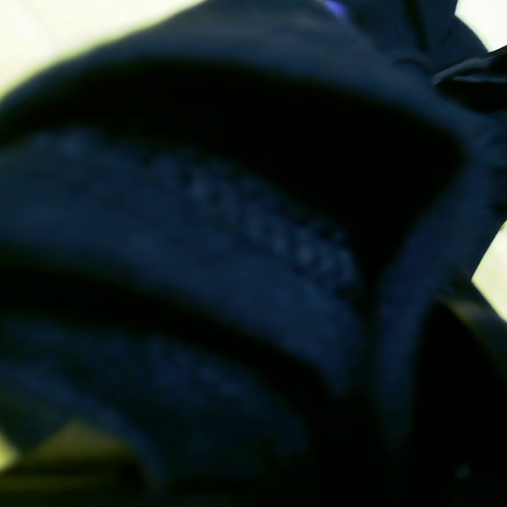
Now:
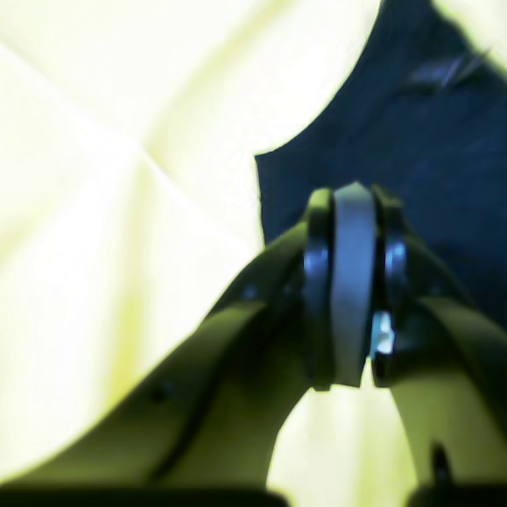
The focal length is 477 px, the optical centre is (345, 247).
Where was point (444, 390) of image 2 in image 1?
on the gripper
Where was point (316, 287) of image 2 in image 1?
moved
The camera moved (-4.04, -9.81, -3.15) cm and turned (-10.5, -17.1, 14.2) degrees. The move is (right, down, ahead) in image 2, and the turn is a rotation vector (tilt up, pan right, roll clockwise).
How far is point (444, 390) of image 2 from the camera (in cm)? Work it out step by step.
Same point in image 1: it moves with the camera, so can't triangulate
Depth ≈ 7.8 cm
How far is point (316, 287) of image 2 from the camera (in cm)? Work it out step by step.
Same point in image 1: it moved, so can't triangulate
Depth ≈ 9.6 cm
